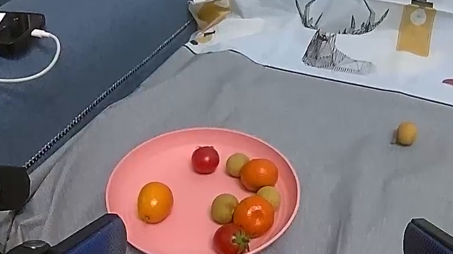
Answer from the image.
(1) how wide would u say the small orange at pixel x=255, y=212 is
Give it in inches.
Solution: About 1.4 in.
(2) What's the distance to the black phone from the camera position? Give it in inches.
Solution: About 15.6 in.
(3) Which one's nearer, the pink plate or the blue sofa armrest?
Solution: The pink plate.
